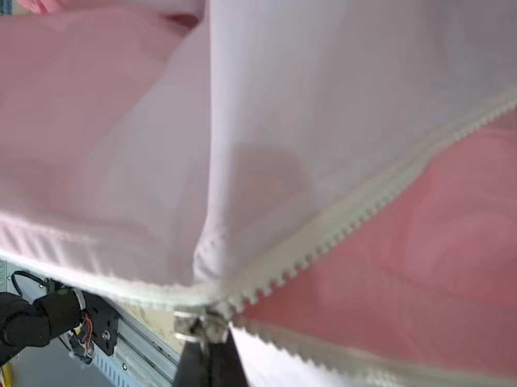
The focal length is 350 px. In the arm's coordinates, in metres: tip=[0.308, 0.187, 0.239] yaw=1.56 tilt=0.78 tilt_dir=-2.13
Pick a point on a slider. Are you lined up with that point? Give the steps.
Slider: pixel (202, 323)
Spot straight below the gripper: (397, 199)
Offset right in the picture ≈ 0.004 m
Offset up in the picture ≈ 0.011 m, after correcting for the viewing angle (in raw pixels, the point is below the landing spot)
Picture right, in the arm's axes = (cos(yaw), sin(yaw)) = (cos(1.56), sin(1.56)) = (0.011, 1.000)
Picture up, in the arm's axes = (-sin(yaw), cos(yaw)) = (-1.000, 0.011)
Move = offset right × picture right + offset up × picture up = 0.004 × (0.011, 1.000) + 0.011 × (-1.000, 0.011) = (-0.011, 0.004) m
Goal = tip + move = (0.308, 0.187) + (-0.011, 0.004) = (0.297, 0.191) m
Length of the move = √((-0.011)² + 0.004²) = 0.012 m
Lined up (within 0.02 m)? 0.012 < 0.02, so yes
